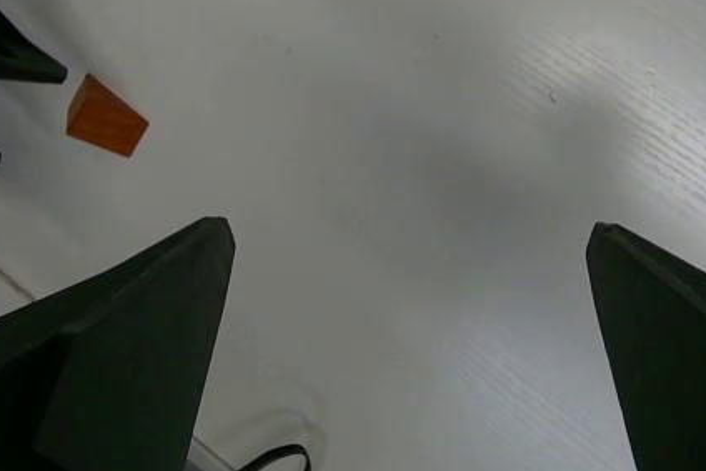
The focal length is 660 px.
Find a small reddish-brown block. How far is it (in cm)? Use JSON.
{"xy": [102, 122], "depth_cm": 41.5}
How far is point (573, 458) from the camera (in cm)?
37.0
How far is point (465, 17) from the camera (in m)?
0.371
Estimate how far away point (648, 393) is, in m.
0.113
